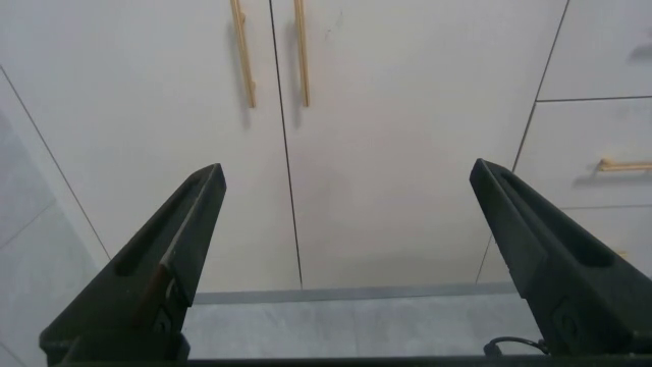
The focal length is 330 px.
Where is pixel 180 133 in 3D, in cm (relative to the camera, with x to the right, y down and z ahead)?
(-23.1, -9.0, 53.0)

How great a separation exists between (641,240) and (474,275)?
1.150 feet

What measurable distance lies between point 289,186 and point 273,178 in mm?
32

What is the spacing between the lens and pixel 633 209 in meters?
0.650

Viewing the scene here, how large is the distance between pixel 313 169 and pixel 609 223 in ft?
2.016

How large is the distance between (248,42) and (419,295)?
69.5cm

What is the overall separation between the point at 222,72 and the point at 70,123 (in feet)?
0.862

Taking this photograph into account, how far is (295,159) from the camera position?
563mm

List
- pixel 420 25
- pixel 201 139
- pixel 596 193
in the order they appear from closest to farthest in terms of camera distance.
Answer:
1. pixel 420 25
2. pixel 201 139
3. pixel 596 193

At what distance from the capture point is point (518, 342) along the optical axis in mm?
755

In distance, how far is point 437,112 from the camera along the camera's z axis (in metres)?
0.523

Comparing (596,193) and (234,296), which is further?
(234,296)

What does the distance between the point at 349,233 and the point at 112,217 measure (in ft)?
1.486

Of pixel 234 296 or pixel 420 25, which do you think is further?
pixel 234 296

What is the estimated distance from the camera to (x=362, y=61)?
0.475 metres

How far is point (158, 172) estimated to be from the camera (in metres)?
0.570

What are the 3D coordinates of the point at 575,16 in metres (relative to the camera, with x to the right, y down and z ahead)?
(0.341, -0.236, 0.450)

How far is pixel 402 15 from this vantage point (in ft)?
1.450

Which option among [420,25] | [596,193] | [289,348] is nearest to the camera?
[420,25]

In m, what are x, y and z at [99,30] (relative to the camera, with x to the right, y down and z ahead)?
(-0.304, -0.214, 0.443)

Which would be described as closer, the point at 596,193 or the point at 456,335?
the point at 596,193

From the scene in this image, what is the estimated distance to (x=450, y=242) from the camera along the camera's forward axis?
0.683 metres

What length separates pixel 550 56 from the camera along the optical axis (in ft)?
1.570
